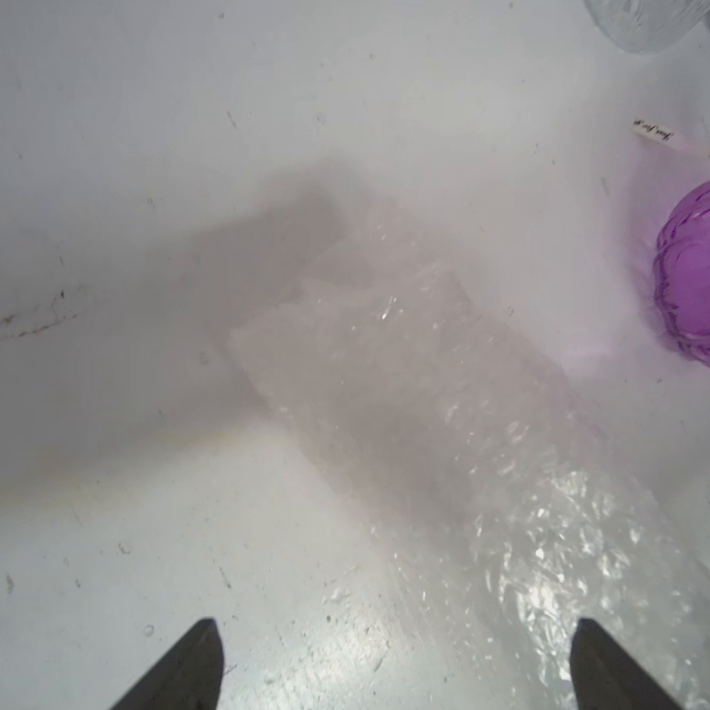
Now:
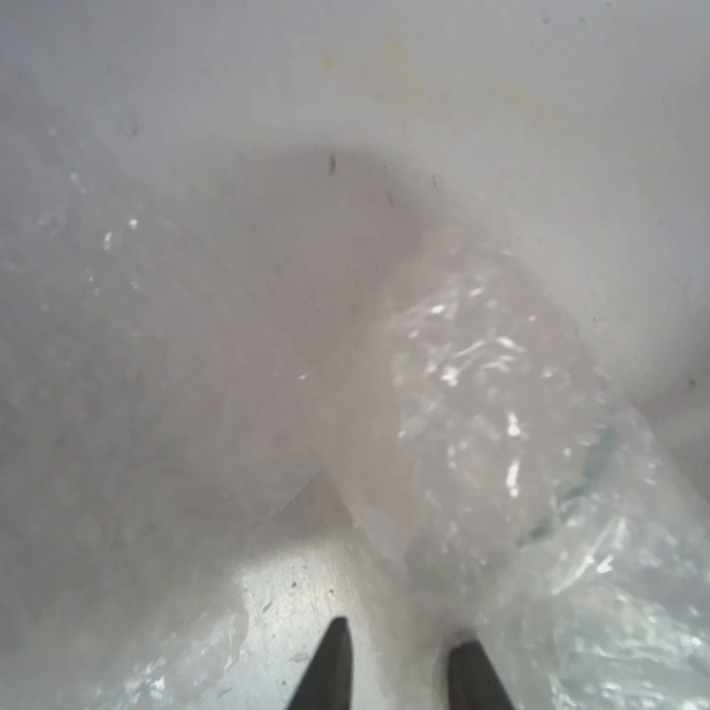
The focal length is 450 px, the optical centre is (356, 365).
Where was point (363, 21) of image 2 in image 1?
out of view
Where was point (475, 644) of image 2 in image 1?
moved
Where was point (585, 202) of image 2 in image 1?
[267, 478]
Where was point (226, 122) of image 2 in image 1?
out of view
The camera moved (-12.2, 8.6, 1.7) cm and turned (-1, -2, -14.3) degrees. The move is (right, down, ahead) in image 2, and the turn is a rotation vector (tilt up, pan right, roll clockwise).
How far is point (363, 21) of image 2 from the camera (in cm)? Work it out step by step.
In image 1: out of view, so can't triangulate
Depth ~ 13.2 cm
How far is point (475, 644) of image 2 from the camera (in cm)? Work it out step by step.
In image 1: it moved, so can't triangulate
Depth ~ 8.1 cm
